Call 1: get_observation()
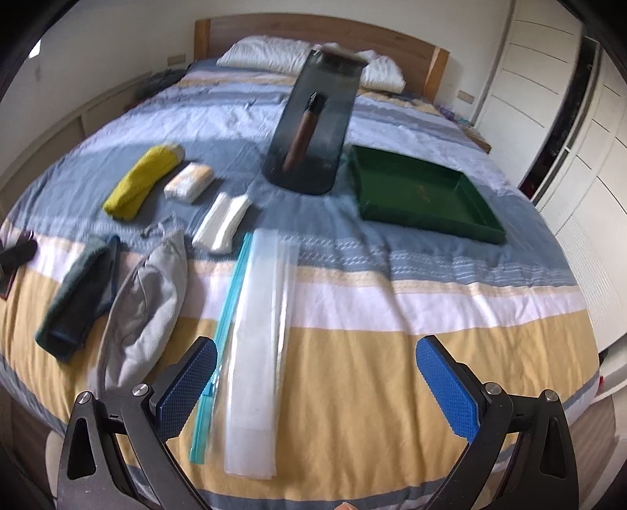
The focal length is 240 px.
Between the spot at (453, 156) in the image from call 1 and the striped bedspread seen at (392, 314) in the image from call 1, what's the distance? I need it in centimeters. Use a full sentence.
The distance separating the spot at (453, 156) in the image from call 1 and the striped bedspread seen at (392, 314) in the image from call 1 is roughly 66.2cm.
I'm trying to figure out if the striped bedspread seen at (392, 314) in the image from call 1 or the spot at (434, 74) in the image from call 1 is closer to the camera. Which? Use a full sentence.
Looking at the striped bedspread seen at (392, 314) in the image from call 1 and the spot at (434, 74) in the image from call 1, the camera sits closer to the striped bedspread seen at (392, 314) in the image from call 1.
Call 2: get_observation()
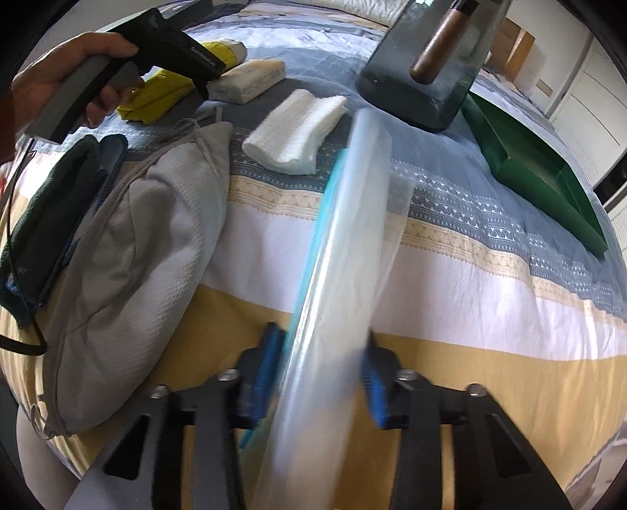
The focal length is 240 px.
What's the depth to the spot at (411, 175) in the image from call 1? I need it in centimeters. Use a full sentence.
The distance from the camera to the spot at (411, 175) in the image from call 1 comes out to 47.5cm.
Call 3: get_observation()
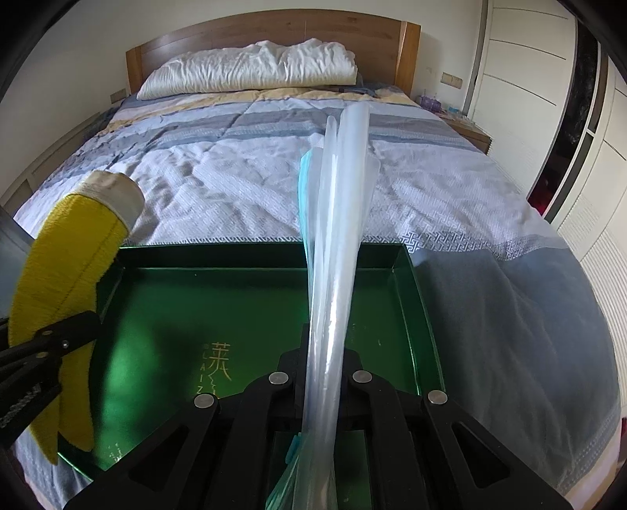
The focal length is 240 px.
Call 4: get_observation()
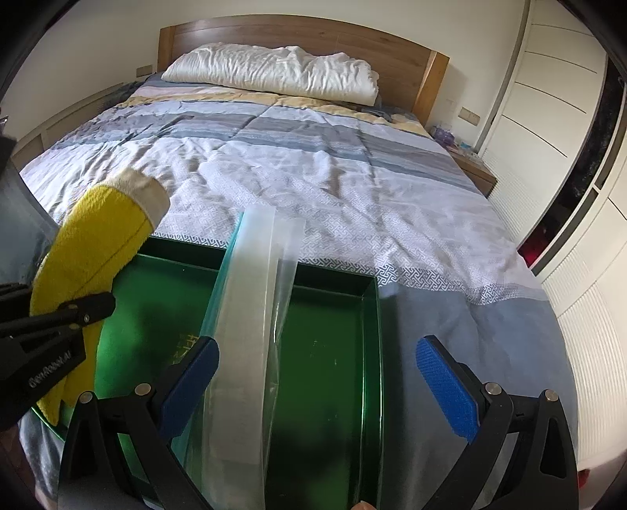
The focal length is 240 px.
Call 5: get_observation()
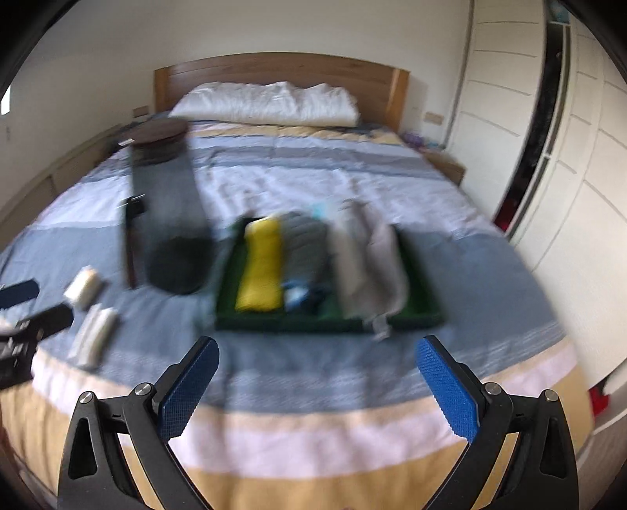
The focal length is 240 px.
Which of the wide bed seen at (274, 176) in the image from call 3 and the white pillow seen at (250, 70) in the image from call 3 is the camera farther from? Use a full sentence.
Between the white pillow seen at (250, 70) in the image from call 3 and the wide bed seen at (274, 176) in the image from call 3, the one that lies farther from the camera is the white pillow.
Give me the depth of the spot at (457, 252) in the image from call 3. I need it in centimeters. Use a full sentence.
The spot at (457, 252) in the image from call 3 lies at roughly 23.0cm from the camera.
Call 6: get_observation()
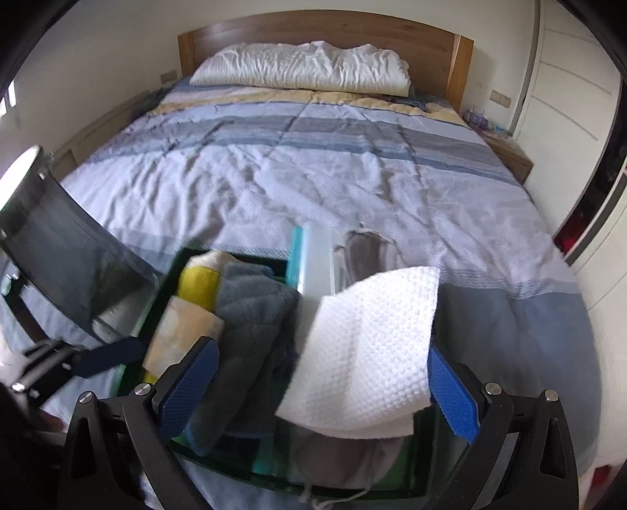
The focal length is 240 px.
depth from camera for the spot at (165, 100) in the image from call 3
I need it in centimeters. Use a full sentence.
The spot at (165, 100) in the image from call 3 sits 77.8cm from the camera.
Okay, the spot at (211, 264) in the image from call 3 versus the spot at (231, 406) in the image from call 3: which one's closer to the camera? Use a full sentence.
Depth-wise, of the spot at (211, 264) in the image from call 3 and the spot at (231, 406) in the image from call 3, the nearer is the spot at (231, 406) in the image from call 3.
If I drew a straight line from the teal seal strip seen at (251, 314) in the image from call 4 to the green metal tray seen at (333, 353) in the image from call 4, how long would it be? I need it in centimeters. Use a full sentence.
The real-world distance between the teal seal strip seen at (251, 314) in the image from call 4 and the green metal tray seen at (333, 353) in the image from call 4 is approximately 7.8cm.
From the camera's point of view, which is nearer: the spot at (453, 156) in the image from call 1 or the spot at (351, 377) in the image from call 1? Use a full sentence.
In the depth comparison of the spot at (453, 156) in the image from call 1 and the spot at (351, 377) in the image from call 1, the closer one is the spot at (351, 377) in the image from call 1.
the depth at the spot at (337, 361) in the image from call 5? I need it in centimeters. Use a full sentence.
The range from the camera to the spot at (337, 361) in the image from call 5 is 28.4cm.
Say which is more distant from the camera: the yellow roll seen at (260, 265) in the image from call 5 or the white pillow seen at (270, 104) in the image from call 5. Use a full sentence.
Out of the yellow roll seen at (260, 265) in the image from call 5 and the white pillow seen at (270, 104) in the image from call 5, the one further from the camera is the white pillow.
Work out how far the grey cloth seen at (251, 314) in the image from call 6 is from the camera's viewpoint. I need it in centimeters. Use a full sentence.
The grey cloth seen at (251, 314) in the image from call 6 is at a depth of 18.8cm.
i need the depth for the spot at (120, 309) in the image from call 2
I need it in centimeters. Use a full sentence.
The range from the camera to the spot at (120, 309) in the image from call 2 is 12.1cm.
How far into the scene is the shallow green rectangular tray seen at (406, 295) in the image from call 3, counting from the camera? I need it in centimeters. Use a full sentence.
From where the picture was taken, the shallow green rectangular tray seen at (406, 295) in the image from call 3 is about 18.7cm away.
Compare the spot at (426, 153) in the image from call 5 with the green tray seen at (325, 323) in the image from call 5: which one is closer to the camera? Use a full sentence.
When the spot at (426, 153) in the image from call 5 and the green tray seen at (325, 323) in the image from call 5 are compared by distance to the camera, the closer is the green tray seen at (325, 323) in the image from call 5.
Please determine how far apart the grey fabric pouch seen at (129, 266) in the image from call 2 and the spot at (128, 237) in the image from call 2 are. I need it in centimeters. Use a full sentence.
The distance of the grey fabric pouch seen at (129, 266) in the image from call 2 from the spot at (128, 237) in the image from call 2 is about 2.1cm.
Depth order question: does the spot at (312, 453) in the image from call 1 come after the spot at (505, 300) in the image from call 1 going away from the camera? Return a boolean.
false
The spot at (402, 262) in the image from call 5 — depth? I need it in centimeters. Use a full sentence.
From where the picture was taken, the spot at (402, 262) in the image from call 5 is about 42.4cm away.
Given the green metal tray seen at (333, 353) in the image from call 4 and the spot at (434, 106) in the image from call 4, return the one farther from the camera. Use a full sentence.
Of the green metal tray seen at (333, 353) in the image from call 4 and the spot at (434, 106) in the image from call 4, the one farther from the camera is the spot at (434, 106) in the image from call 4.
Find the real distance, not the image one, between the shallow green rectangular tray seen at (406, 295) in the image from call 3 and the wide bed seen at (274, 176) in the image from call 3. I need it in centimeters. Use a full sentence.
distance from the shallow green rectangular tray seen at (406, 295) in the image from call 3 to the wide bed seen at (274, 176) in the image from call 3 is roughly 23.1cm
